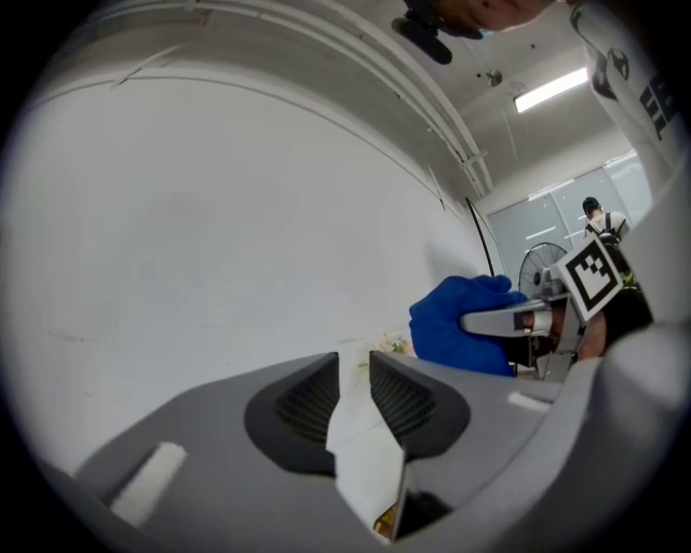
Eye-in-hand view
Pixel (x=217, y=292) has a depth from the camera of 12 in.
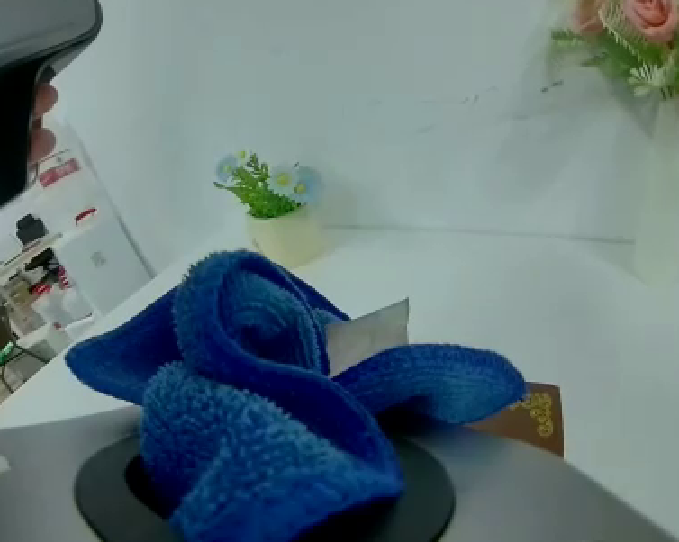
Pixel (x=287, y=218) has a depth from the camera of 14 in.
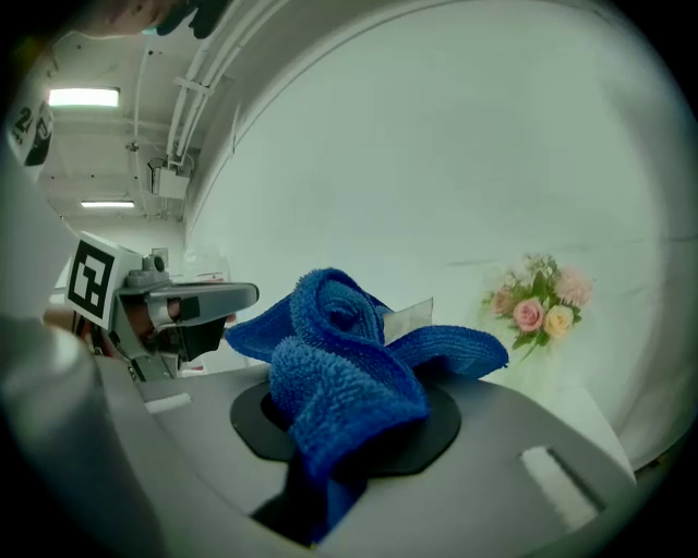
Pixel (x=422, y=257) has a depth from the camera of 13 in.
